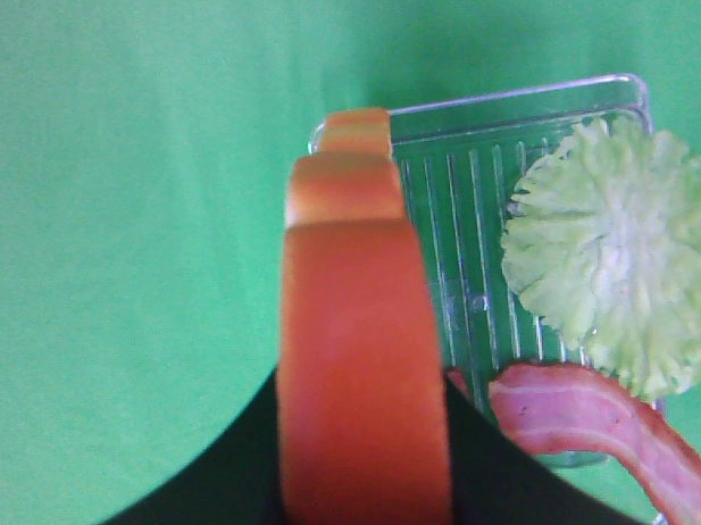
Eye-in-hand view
From the surface at column 603, row 271 to the surface at column 333, row 243 it is 22.1 centimetres.
The camera is separated from the surface at column 163, row 289 by 29.7 centimetres.
From the lens, the surface at column 333, row 243 is about 6.8 centimetres away.
The distance between the lens and the surface at column 327, row 433 is 6.2 centimetres.
Measured from the camera, the surface at column 482, row 64 is 26.2 centimetres away.
